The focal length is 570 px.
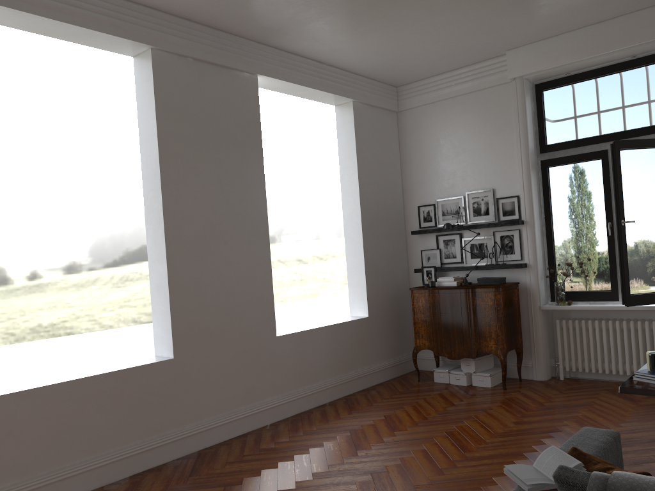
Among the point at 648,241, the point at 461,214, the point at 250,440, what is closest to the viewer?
the point at 250,440

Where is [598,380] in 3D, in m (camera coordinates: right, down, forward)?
(3.23, 1.46, 6.77)

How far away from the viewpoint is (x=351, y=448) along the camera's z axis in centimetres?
494

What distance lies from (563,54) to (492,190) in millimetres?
1723

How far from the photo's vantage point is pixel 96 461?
4.46 m

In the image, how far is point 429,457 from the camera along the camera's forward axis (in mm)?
4588

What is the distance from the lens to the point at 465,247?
24.3 feet

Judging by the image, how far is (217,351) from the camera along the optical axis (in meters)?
5.43

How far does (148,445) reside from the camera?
189 inches

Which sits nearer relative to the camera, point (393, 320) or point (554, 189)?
point (554, 189)

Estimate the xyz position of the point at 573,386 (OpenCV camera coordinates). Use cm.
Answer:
(281, 147, 647)

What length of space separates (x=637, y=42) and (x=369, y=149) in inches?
126

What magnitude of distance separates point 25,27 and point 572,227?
5.99 metres

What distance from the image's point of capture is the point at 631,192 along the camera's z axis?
598 centimetres

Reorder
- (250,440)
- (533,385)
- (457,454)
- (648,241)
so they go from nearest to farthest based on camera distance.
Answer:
(457,454) → (250,440) → (648,241) → (533,385)

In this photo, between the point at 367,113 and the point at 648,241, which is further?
the point at 367,113

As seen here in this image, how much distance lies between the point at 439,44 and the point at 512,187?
1.94m

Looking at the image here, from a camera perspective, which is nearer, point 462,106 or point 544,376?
point 544,376

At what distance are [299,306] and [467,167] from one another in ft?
60.4

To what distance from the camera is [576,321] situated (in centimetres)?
668

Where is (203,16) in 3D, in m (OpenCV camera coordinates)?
(-1.15, -2.25, 5.28)

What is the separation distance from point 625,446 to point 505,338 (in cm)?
214

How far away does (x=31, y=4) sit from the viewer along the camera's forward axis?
424 centimetres
